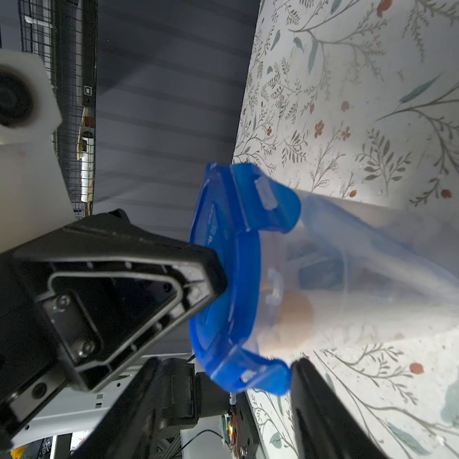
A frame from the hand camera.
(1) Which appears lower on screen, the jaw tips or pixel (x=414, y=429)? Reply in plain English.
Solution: Pixel (x=414, y=429) is lower in the picture.
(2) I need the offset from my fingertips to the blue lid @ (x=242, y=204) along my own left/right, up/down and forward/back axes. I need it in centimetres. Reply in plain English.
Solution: I can touch the blue lid @ (x=242, y=204) with my fingertips by moving 0.4 centimeters to the right, 5.3 centimeters up and 2.1 centimeters forward.
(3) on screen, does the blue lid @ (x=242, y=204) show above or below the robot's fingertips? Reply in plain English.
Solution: In the picture, the blue lid @ (x=242, y=204) is above the robot's fingertips.
